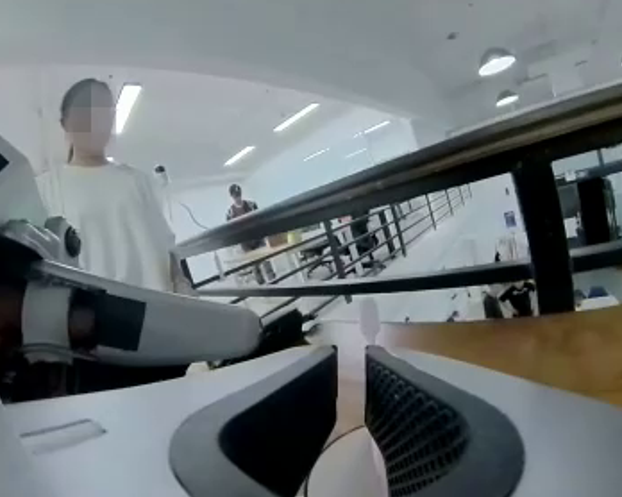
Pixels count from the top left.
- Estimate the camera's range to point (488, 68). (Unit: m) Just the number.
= 2.26
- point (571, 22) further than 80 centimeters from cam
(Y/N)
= Y.
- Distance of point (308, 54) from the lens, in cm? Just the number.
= 193
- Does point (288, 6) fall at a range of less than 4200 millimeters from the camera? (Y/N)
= Y.
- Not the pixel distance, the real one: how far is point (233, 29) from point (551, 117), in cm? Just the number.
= 201
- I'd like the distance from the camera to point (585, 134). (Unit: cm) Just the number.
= 22
